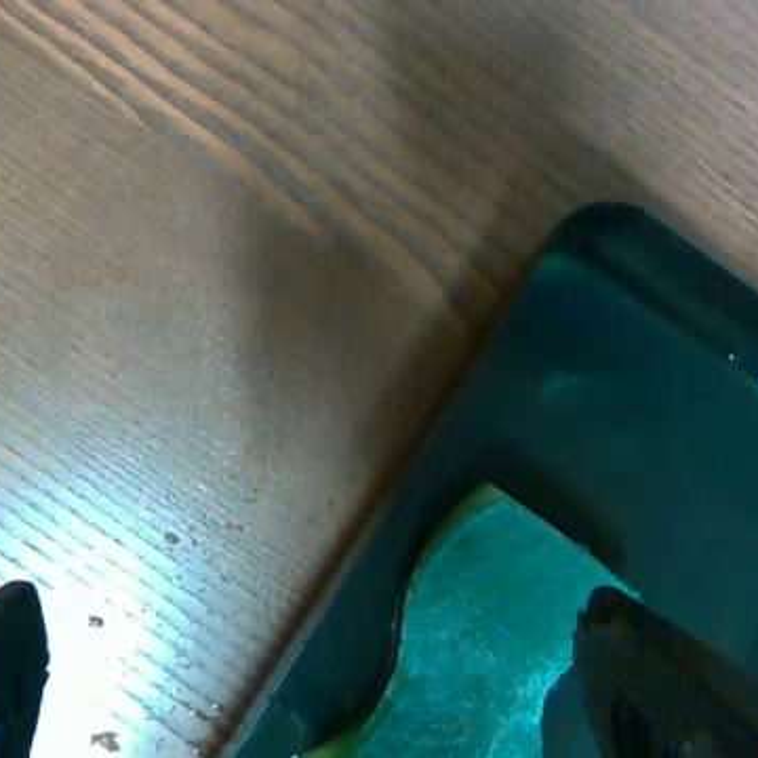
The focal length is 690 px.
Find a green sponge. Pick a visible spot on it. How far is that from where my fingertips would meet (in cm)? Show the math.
Where the fingertips would meet: at (304, 622), depth ≈ 9.5 cm
Green sponge: at (506, 580), depth ≈ 22.3 cm
Ahead = object depth - fingertip depth = 22.3 - 9.5 = 12.8 cm
Right of the fingertips ≈ 6.4 cm
Down from the fingertips ≈ 3.1 cm
Total distance = √(ahead² + right² + down²) = √(12.8² + 6.4² + 3.1²) = 14.6 cm
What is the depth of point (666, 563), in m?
0.258
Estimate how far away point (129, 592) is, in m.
0.238
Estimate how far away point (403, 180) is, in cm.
25.2
